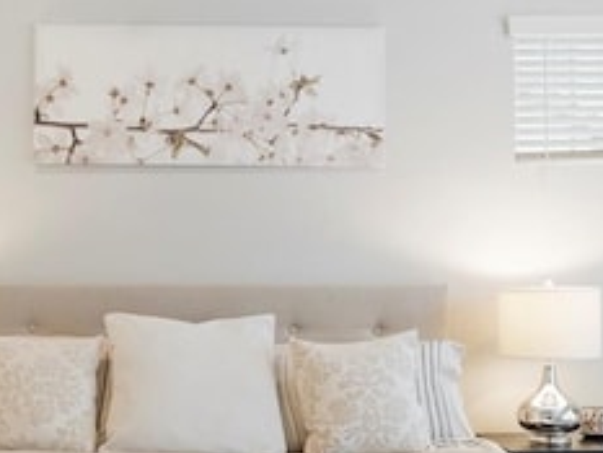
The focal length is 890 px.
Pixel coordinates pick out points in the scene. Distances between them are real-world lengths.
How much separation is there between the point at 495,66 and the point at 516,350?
1118mm

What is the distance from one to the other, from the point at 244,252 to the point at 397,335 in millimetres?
670

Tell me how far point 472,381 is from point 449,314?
0.90 ft

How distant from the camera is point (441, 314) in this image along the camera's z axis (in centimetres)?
347

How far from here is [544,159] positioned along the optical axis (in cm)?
367

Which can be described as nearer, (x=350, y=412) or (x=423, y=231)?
(x=350, y=412)

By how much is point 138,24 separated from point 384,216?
3.93 feet

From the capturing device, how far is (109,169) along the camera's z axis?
3.41 m

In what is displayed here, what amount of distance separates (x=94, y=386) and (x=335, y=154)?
51.8 inches

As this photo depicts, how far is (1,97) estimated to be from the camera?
3368 mm

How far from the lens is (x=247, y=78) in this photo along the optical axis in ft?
11.4

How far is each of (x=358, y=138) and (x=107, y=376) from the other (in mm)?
1338

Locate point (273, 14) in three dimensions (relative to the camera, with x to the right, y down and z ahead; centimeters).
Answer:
(-12, -81, 355)

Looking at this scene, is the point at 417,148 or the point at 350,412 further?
the point at 417,148

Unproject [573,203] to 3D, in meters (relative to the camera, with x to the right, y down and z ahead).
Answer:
(1.02, -0.08, 3.68)

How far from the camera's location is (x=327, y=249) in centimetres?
350

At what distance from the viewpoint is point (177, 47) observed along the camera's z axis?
11.3ft

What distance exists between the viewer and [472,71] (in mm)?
3652

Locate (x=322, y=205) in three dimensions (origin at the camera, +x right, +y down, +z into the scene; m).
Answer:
(0.07, -0.07, 3.51)

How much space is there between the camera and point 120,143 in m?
3.40
